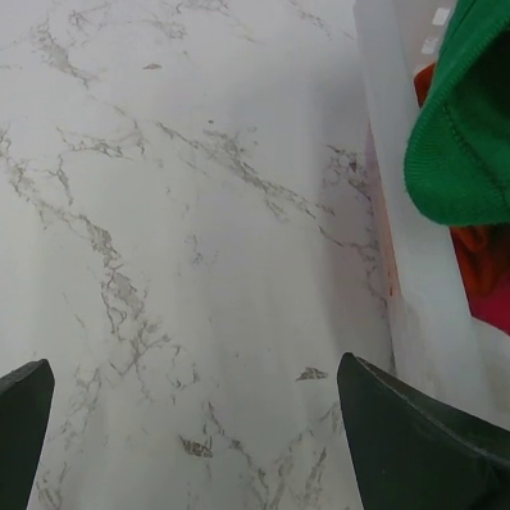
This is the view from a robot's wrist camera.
Looking at this frame, should the TCP go left to align with the cloth @ 504,148? True or false? Answer: False
From the tips of the fingers, how far forward along the approach axis is the cloth @ 504,148 (inches)? Answer: 0.6
